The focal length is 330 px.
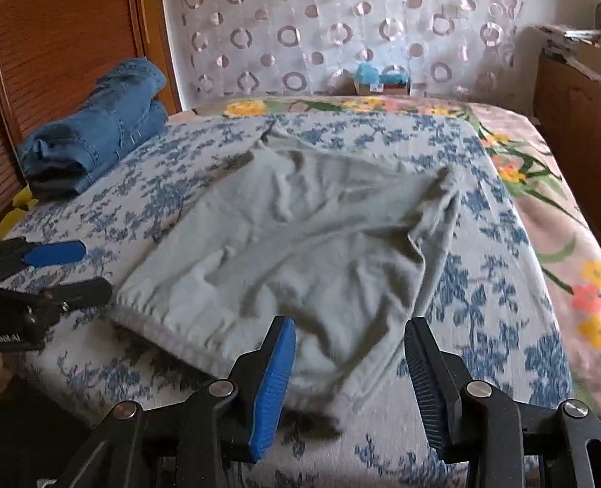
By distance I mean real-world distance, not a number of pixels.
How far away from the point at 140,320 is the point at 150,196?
0.224 m

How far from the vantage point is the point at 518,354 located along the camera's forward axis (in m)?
0.176

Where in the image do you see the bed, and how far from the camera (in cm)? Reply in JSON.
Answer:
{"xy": [502, 317], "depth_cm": 20.0}

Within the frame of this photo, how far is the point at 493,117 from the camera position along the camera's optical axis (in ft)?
3.783

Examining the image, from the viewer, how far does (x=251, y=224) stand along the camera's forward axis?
0.302 metres

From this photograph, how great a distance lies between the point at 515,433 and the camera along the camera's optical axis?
54mm

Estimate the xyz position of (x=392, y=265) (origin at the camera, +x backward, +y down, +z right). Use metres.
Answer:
(-0.248, 0.016, 0.069)

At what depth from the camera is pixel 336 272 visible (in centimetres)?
25.1

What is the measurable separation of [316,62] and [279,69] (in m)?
0.262

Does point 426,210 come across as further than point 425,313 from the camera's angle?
Yes

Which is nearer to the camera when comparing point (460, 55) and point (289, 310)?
point (289, 310)

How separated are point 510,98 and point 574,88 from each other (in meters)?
0.646

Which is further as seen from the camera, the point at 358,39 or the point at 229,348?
the point at 358,39

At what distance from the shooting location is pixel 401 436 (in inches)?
6.11

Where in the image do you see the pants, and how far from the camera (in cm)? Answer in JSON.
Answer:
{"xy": [298, 243], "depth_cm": 27.8}

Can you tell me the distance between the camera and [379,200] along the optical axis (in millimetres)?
311

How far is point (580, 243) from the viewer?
0.564 meters

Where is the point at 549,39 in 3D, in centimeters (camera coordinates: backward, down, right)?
(-134.0, -127.4, 145.4)

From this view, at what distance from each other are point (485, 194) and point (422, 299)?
167mm
